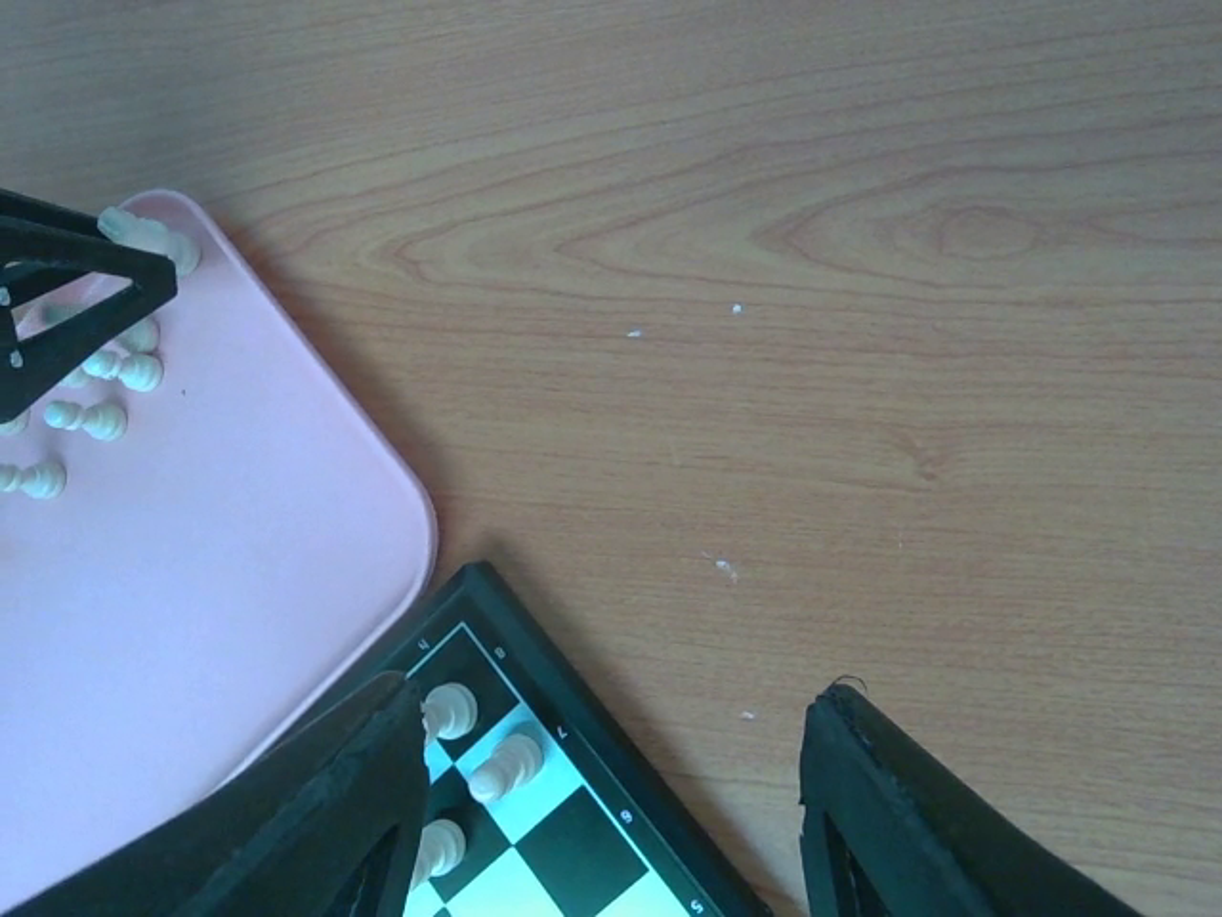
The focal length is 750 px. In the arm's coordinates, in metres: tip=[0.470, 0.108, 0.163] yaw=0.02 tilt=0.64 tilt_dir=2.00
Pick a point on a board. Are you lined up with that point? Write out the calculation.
Board: at (596, 839)
Where the gripper would land if lowered straight down: (756, 621)
Error right in the image ≈ -0.048 m
Error up in the image ≈ -0.065 m
Image right, in the arm's axes = (cos(yaw), sin(yaw)) = (cos(0.02), sin(0.02)) = (1.000, 0.020)
Image up, in the arm's axes = (-sin(yaw), cos(yaw)) = (-0.020, 1.000)
Move = error right × image right + error up × image up = -0.048 × (1.000, 0.020) + (-0.065) × (-0.020, 1.000) = (-0.047, -0.066) m
New position = tip + move = (0.470, 0.108) + (-0.047, -0.066) = (0.423, 0.042) m
Distance to move = √((-0.047)² + (-0.066)²) = 0.081 m
Lined up (within 0.02 m)? 0.081 ≥ 0.02, so no
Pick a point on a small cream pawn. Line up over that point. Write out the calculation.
Small cream pawn: at (138, 371)
Where the gripper would land if lowered straight down: (756, 621)
Error right in the image ≈ -0.248 m
Error up in the image ≈ 0.095 m
Image right, in the arm's axes = (cos(yaw), sin(yaw)) = (cos(0.02), sin(0.02)) = (1.000, 0.020)
Image up, in the arm's axes = (-sin(yaw), cos(yaw)) = (-0.020, 1.000)
Move = error right × image right + error up × image up = -0.248 × (1.000, 0.020) + 0.095 × (-0.020, 1.000) = (-0.250, 0.090) m
New position = tip + move = (0.470, 0.108) + (-0.250, 0.090) = (0.220, 0.198) m
Distance to move = √((-0.250)² + 0.090²) = 0.266 m
Lined up before the move (within 0.02 m)? 0.266 ≥ 0.02, so no
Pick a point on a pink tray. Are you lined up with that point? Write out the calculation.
Pink tray: at (226, 553)
Where the gripper would land if lowered straight down: (756, 621)
Error right in the image ≈ -0.207 m
Error up in the image ≈ 0.021 m
Image right, in the arm's axes = (cos(yaw), sin(yaw)) = (cos(0.02), sin(0.02)) = (1.000, 0.020)
Image up, in the arm's axes = (-sin(yaw), cos(yaw)) = (-0.020, 1.000)
Move = error right × image right + error up × image up = -0.207 × (1.000, 0.020) + 0.021 × (-0.020, 1.000) = (-0.207, 0.017) m
New position = tip + move = (0.470, 0.108) + (-0.207, 0.017) = (0.263, 0.125) m
Distance to move = √((-0.207)² + 0.017²) = 0.208 m
Lined up (within 0.02 m)? 0.208 ≥ 0.02, so no
